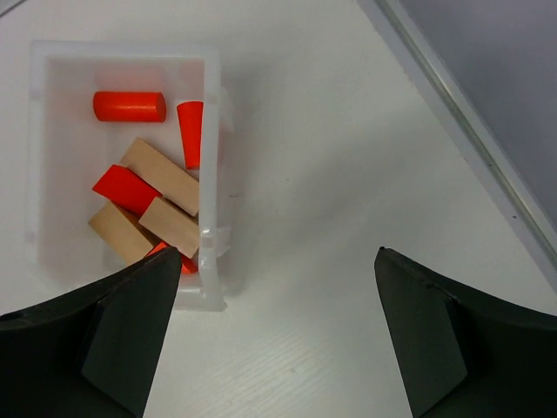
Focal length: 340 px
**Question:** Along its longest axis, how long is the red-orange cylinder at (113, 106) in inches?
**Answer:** ~2.2 inches

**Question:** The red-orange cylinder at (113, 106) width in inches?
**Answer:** ~0.9 inches

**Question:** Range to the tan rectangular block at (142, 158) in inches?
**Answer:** ~11.0 inches

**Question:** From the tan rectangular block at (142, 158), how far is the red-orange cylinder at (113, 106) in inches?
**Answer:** ~1.8 inches

